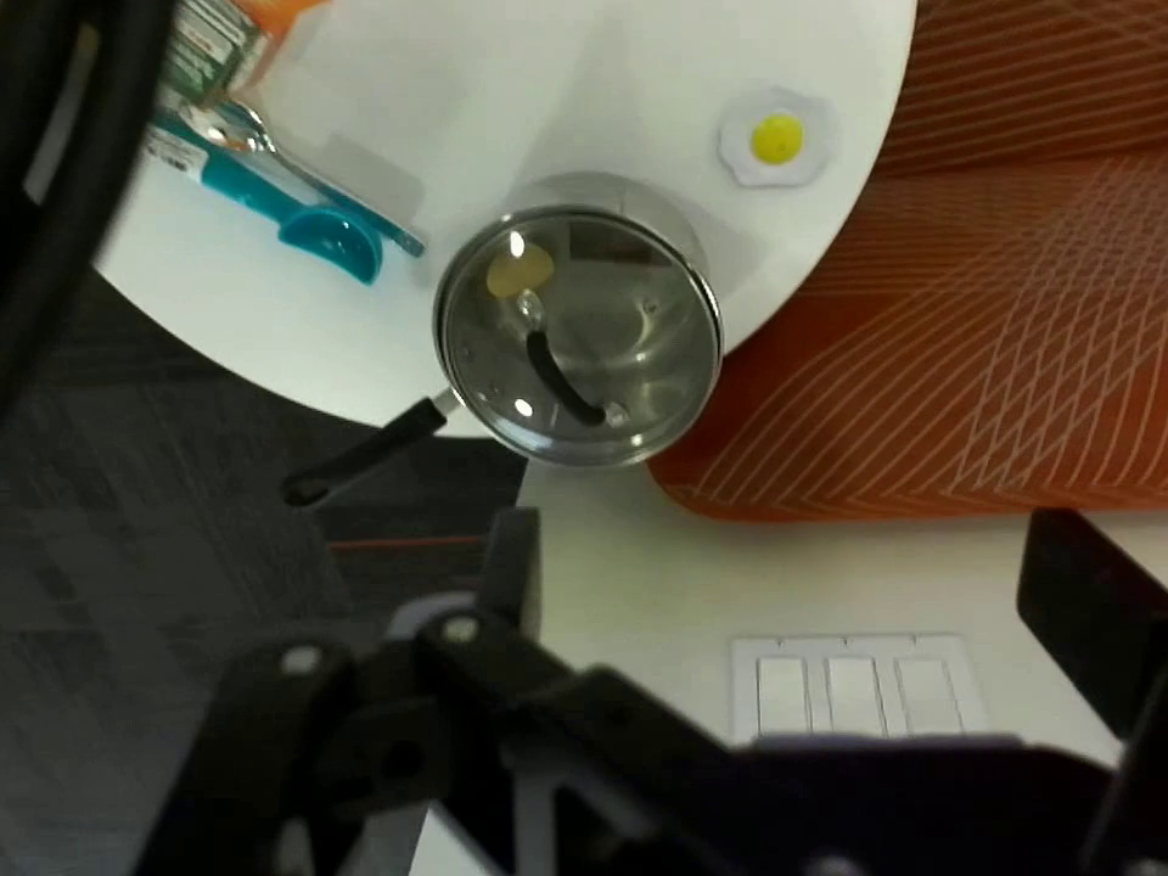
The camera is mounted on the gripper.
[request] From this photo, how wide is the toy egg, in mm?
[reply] 61
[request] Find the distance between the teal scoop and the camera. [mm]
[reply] 543
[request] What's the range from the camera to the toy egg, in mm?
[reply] 487
